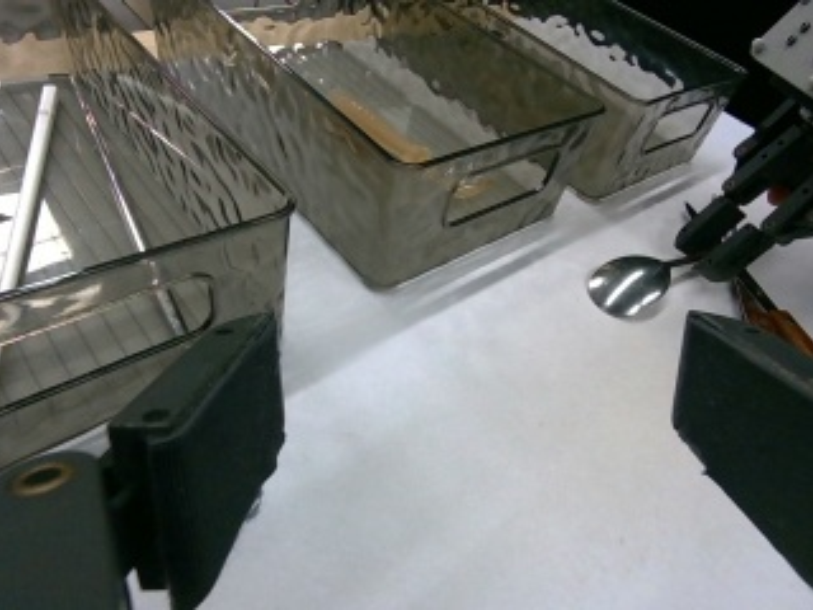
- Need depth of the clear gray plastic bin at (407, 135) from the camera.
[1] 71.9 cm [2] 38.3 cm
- [2]
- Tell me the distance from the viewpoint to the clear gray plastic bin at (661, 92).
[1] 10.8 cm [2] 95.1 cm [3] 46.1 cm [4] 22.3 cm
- [3]
